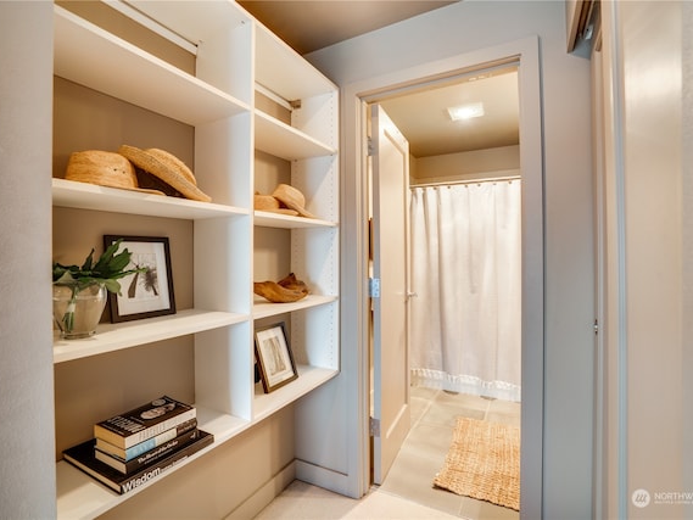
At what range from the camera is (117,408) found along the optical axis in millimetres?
1101

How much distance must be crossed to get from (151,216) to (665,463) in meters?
1.41

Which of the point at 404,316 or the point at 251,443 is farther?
the point at 404,316

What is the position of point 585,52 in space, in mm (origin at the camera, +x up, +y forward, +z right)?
(791, 1370, 909)

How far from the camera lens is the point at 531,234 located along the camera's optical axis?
1.45 meters

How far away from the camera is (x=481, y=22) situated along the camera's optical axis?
1554 millimetres

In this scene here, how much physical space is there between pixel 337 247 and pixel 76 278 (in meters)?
1.18

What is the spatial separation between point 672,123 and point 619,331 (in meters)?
0.42

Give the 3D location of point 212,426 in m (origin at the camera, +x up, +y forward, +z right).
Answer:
(-0.58, 1.19, -0.47)

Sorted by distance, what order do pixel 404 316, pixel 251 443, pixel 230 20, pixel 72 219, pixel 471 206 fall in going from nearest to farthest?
pixel 72 219 → pixel 230 20 → pixel 251 443 → pixel 404 316 → pixel 471 206

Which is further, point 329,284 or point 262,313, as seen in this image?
point 329,284

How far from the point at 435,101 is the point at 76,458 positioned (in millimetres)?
2818

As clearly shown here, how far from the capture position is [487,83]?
7.79 ft

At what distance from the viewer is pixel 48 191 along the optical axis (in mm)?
531

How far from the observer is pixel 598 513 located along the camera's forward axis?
122 cm

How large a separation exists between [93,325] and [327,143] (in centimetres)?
135

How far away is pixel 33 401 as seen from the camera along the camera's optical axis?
50 cm

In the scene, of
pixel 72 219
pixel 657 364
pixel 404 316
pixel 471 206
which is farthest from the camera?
pixel 471 206

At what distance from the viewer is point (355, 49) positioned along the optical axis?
5.94 ft

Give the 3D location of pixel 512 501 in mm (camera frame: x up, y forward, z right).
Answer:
(-1214, 1787, 829)

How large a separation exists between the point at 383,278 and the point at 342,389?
0.63m

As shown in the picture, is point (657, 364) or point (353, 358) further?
point (353, 358)

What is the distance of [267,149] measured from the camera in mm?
1716
